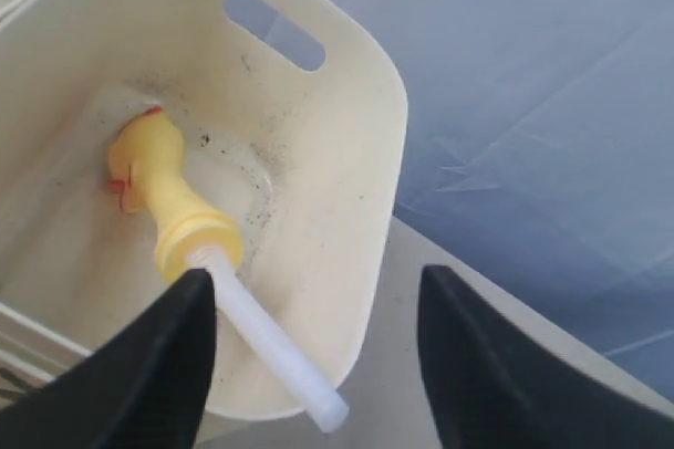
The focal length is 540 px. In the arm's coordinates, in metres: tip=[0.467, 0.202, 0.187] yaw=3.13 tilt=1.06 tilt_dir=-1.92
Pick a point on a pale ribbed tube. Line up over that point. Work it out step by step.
Pale ribbed tube: pixel (303, 379)
Spot straight below the gripper: (82, 436)
Error right in the picture ~ 0.042 m
Error up in the picture ~ 0.004 m
Picture right, in the arm's axes = (cos(yaw), sin(yaw)) = (cos(3.13), sin(3.13)) = (-1.000, 0.012)
Picture up, in the arm's axes = (-sin(yaw), cos(yaw)) = (-0.012, -1.000)
Move = error right * picture right + error up * picture up = 0.042 * (-1.000, 0.012) + 0.004 * (-0.012, -1.000) = (-0.042, -0.003) m
Target = tip + move = (0.467, 0.202) + (-0.042, -0.003) = (0.425, 0.199) m
Length of the move = sqrt((-0.042)**2 + (-0.003)**2) = 0.042 m
Already lined up (within 0.02 m)? 0.042 >= 0.02, so no
